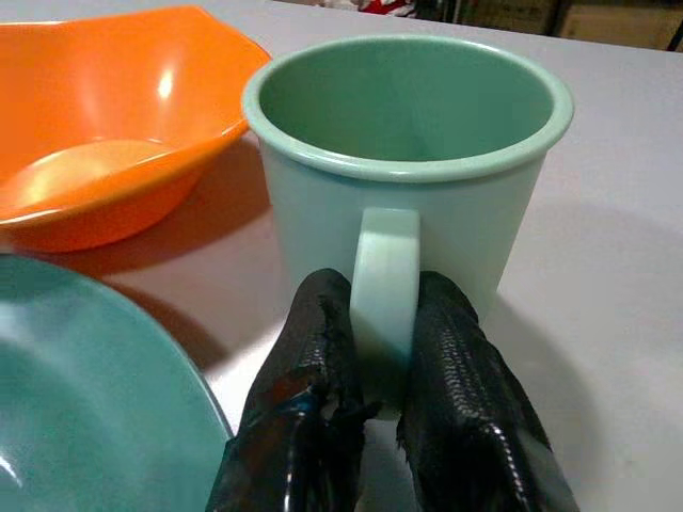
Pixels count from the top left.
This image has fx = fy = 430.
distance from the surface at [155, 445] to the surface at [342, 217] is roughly 3.2 inches
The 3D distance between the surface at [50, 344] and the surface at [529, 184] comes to 5.9 inches.
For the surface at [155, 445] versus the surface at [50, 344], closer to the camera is the surface at [155, 445].
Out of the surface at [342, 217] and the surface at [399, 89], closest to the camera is the surface at [342, 217].
